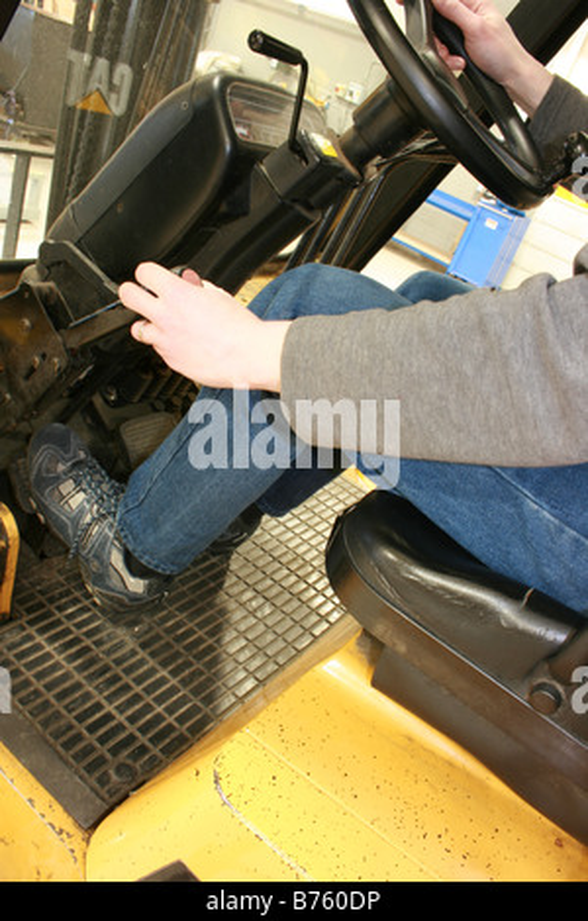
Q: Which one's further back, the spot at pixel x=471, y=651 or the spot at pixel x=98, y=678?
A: spot at pixel x=98, y=678
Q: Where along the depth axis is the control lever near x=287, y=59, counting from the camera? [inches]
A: 39.8
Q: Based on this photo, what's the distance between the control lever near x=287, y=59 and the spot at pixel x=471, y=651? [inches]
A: 26.5
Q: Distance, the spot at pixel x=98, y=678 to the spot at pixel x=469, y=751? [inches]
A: 19.2
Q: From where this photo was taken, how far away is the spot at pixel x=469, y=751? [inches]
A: 36.4
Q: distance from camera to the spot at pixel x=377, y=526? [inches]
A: 34.7
